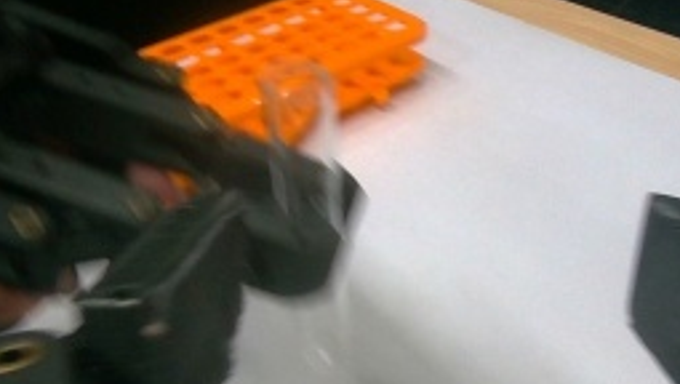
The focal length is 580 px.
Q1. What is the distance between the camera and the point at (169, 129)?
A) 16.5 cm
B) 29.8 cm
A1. A

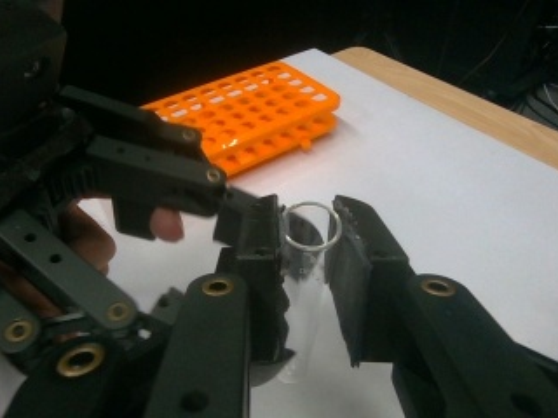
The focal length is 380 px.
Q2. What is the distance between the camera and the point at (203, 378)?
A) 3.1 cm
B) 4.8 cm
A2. B

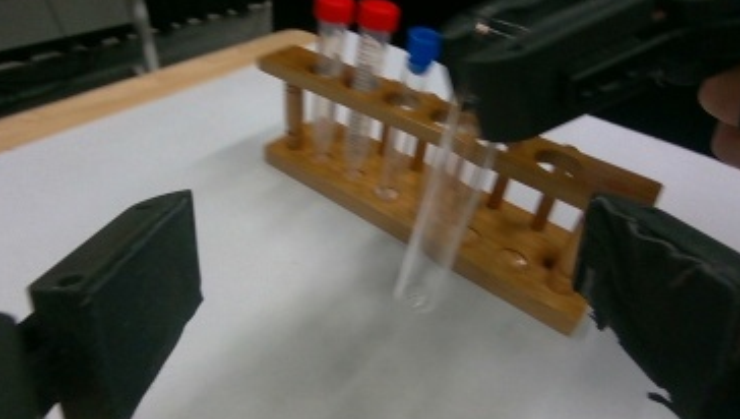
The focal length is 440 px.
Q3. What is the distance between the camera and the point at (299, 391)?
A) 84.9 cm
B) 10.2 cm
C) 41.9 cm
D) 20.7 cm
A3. D

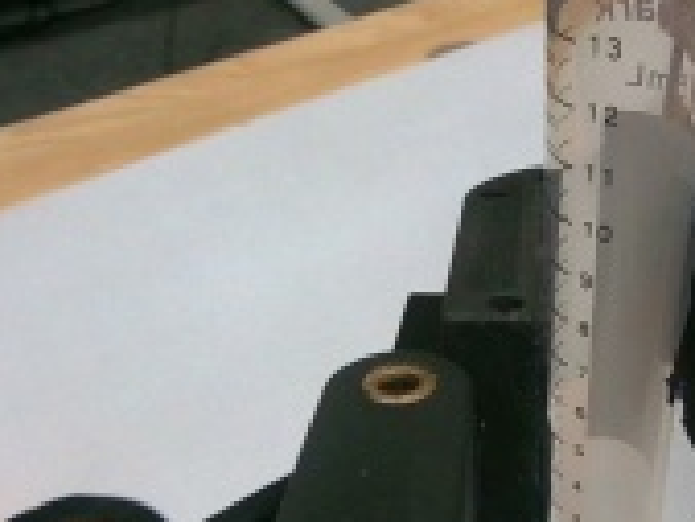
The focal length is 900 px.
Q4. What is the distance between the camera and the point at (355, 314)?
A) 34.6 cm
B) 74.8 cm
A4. A

